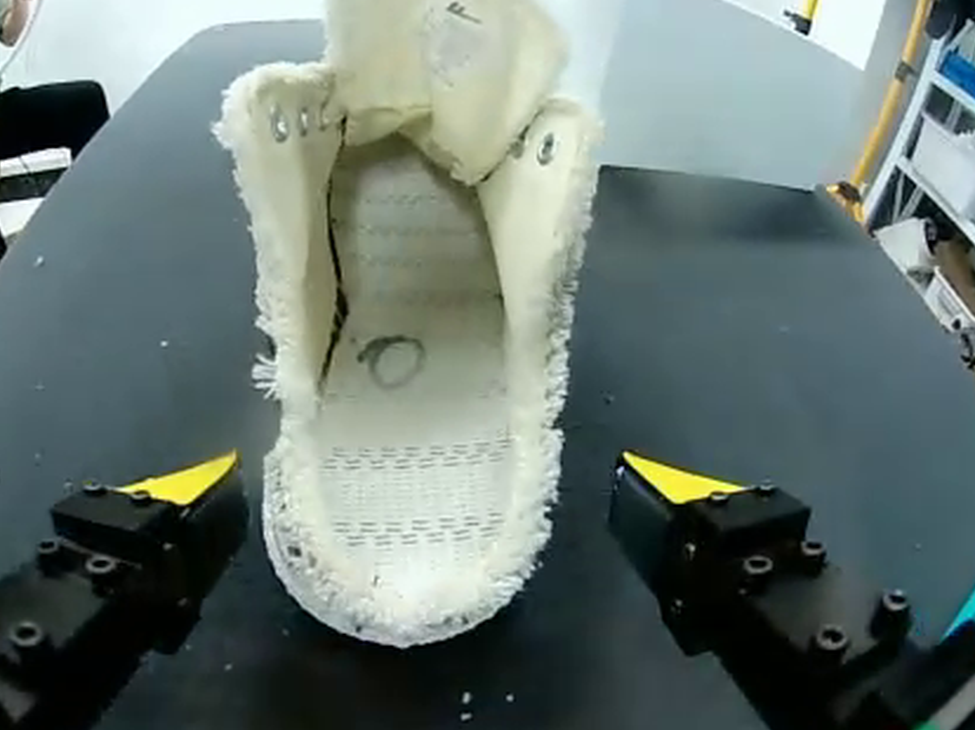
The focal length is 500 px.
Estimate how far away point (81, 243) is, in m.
0.21
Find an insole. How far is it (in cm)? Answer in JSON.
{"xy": [413, 427], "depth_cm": 15.1}
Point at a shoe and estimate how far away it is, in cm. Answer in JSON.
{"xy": [401, 250], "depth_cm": 21.9}
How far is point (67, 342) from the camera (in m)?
0.17
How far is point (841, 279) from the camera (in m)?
0.27
